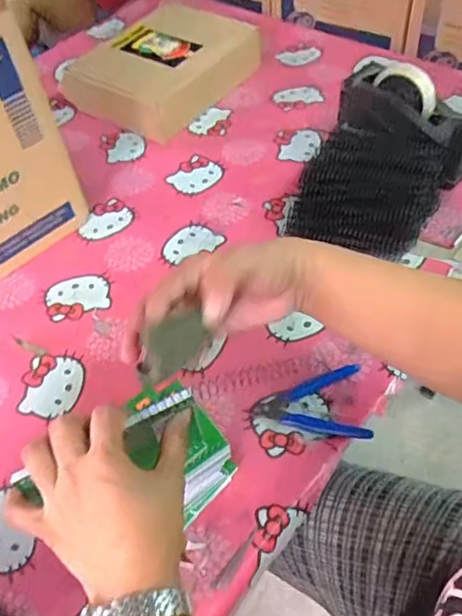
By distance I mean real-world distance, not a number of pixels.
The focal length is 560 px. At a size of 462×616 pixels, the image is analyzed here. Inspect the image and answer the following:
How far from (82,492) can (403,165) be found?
575 millimetres

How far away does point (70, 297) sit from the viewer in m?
0.70

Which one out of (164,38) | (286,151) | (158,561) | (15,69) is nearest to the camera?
(158,561)

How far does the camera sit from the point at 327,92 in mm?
914

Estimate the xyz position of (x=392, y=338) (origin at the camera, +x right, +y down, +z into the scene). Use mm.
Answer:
(124, 24, 425)

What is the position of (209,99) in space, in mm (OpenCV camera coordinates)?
(-36, -347, 935)

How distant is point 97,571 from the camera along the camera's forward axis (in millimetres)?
326

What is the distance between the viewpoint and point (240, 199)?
0.79 metres

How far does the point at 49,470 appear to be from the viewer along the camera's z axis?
1.171 feet

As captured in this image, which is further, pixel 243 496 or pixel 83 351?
pixel 83 351

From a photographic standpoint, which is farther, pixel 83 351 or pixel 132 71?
pixel 132 71

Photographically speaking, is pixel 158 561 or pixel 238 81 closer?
pixel 158 561

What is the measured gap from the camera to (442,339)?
1.353 feet

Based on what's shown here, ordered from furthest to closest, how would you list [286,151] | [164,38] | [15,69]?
[164,38] > [286,151] > [15,69]

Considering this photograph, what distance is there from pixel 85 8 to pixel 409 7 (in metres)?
1.02

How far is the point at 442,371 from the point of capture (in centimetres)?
41.9

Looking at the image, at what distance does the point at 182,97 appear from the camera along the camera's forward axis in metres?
0.89

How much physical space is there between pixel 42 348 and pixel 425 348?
17.26 inches

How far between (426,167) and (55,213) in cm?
48.2

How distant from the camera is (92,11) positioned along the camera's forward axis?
62.38 inches

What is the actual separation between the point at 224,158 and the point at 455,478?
0.88 metres

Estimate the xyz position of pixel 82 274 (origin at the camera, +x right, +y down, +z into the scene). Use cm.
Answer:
(-19.4, -4.4, 72.9)

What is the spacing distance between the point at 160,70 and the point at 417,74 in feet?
1.26
